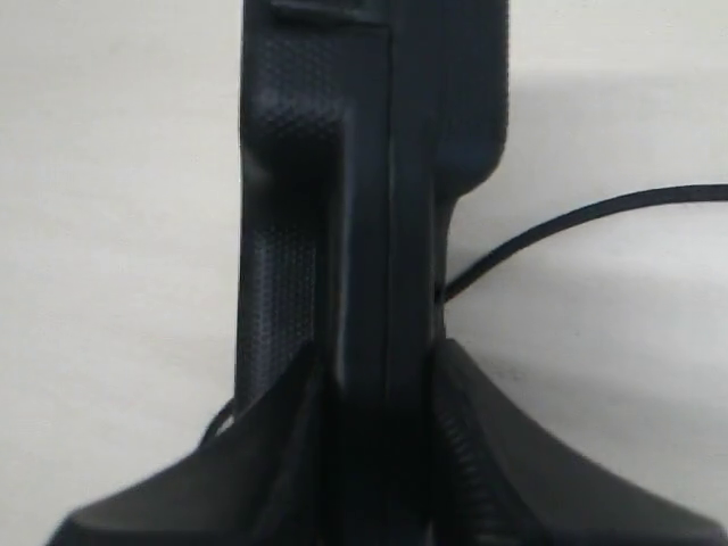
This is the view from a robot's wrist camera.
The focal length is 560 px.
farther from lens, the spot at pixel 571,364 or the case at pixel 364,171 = The spot at pixel 571,364.
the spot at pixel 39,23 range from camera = 0.447 m.
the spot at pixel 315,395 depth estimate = 0.093 m.
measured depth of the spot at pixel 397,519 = 0.102 m.
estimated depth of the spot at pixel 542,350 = 0.271 m.
